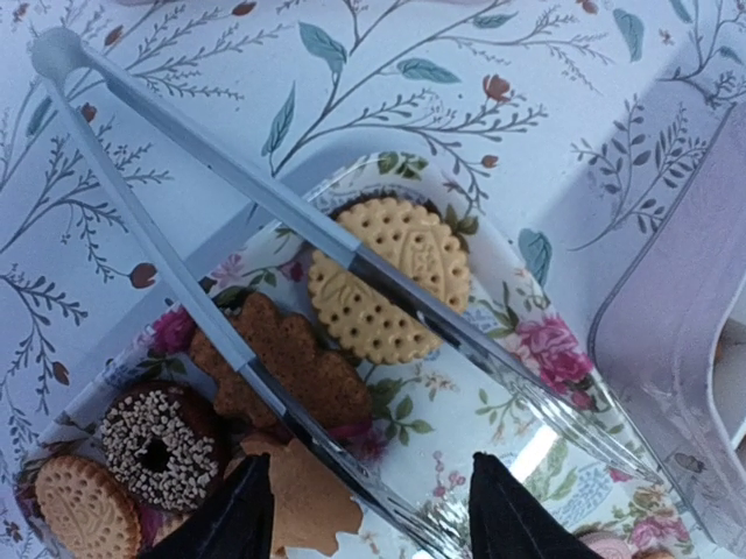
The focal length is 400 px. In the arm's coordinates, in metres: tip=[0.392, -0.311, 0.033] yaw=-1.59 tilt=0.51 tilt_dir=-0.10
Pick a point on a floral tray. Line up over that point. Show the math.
Floral tray: pixel (438, 412)
Where the gripper would land: (367, 441)
Error right in the image ≈ 0.023 m
Error up in the image ≈ 0.009 m
Image right, in the arm's axes = (cos(yaw), sin(yaw)) = (cos(-1.59), sin(-1.59)) = (-0.019, -1.000)
Image up, in the arm's axes = (-sin(yaw), cos(yaw)) = (1.000, -0.019)
Move = error right · image right + error up · image up = 0.023 · (-0.019, -1.000) + 0.009 · (1.000, -0.019) = (0.009, -0.023) m
Goal = tip + move = (0.392, -0.311) + (0.009, -0.023) = (0.401, -0.334) m
Length of the move = √(0.009² + (-0.023)²) = 0.025 m
Lined up before the move (within 0.02 m)? 0.025 ≥ 0.02, so no
